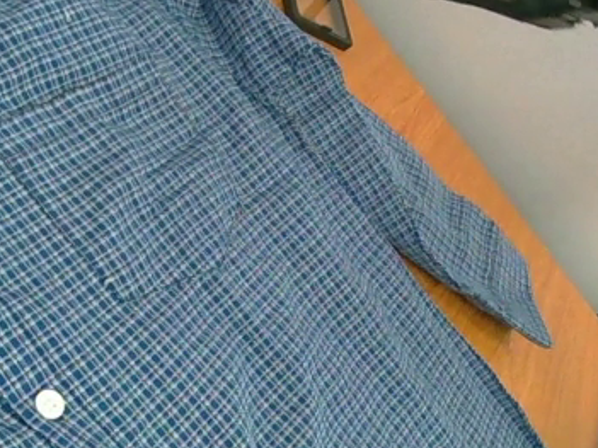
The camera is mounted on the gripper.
Prompt: depth from camera for point [237, 96]
A) 98.8 cm
B) 45.4 cm
Response: B

Prompt: Work out which of point [438, 275] and point [363, 426] is closer to the camera.
A) point [363, 426]
B) point [438, 275]
Response: A

Prompt: What's the distance between point [469, 259] and point [285, 273]?
A) 57.3 cm
B) 94.6 cm
C) 34.7 cm
D) 21.0 cm
Response: D

Prompt: In this picture, how far from the camera is point [469, 259]?
A) 132.3 cm
B) 56.0 cm
C) 203.2 cm
D) 86.1 cm
Response: B

Prompt: Camera-to-point [104, 174] range?
A) 34.6 cm
B) 18.4 cm
C) 65.1 cm
D) 122.5 cm
Response: A

Prompt: Find the distance between point [285, 273] and the camera.
A) 27.7 cm
B) 18.6 cm
C) 41.3 cm
D) 61.6 cm
Response: C

